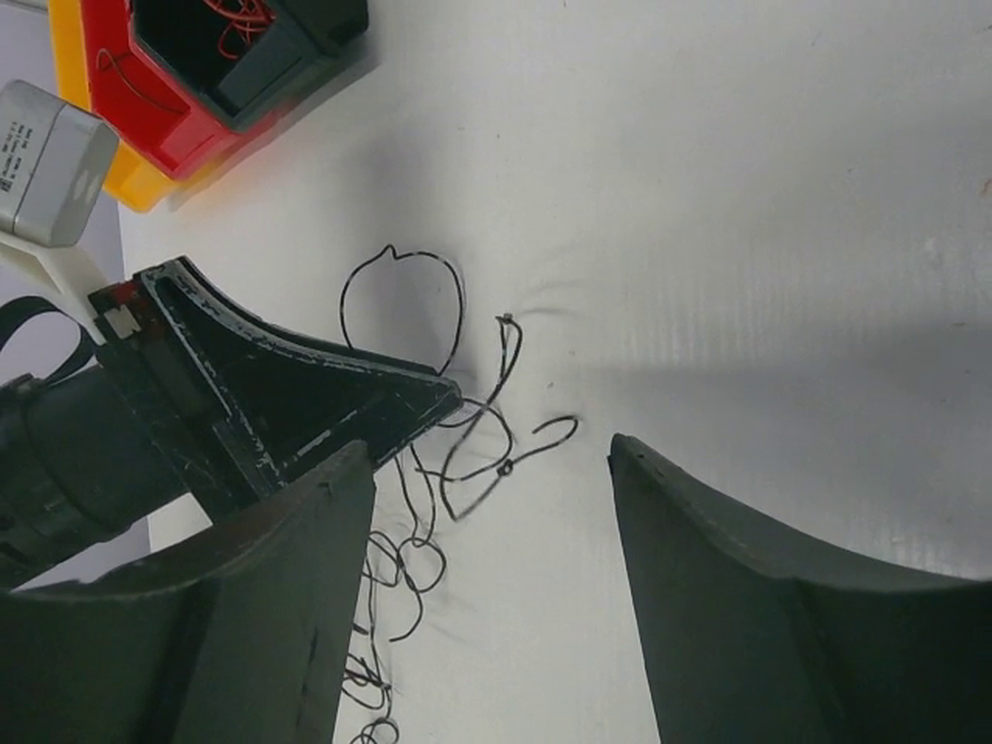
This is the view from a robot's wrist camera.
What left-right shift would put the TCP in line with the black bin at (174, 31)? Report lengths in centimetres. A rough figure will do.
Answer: Estimate: 18 cm to the left.
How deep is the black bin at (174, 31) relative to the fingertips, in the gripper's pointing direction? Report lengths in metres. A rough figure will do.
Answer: I'd say 0.27 m.
